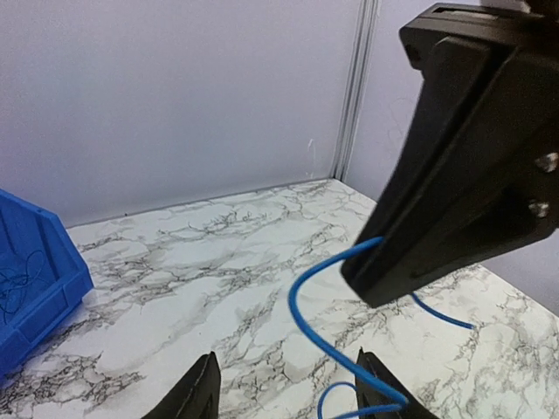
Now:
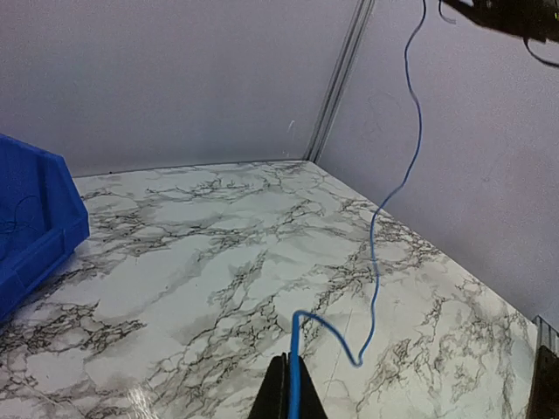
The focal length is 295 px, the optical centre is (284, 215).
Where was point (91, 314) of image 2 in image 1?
[93, 366]
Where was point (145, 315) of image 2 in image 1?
[145, 367]
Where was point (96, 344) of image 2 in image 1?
[96, 396]
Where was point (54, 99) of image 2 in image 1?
[58, 151]
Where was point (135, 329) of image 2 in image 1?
[135, 381]
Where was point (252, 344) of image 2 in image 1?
[254, 397]
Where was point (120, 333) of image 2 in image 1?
[120, 386]
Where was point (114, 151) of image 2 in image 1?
[126, 193]
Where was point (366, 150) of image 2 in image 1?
[392, 161]
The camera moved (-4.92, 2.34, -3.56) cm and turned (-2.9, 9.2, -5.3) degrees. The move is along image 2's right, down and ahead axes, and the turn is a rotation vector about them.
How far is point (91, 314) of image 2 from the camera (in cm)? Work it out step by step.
Same point in image 1: (93, 366)
Lens distortion: too large to triangulate
Depth by eye ≈ 23.4 cm
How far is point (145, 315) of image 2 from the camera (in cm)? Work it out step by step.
Same point in image 1: (145, 367)
Lens distortion: too large to triangulate
Depth by eye ≈ 25.8 cm
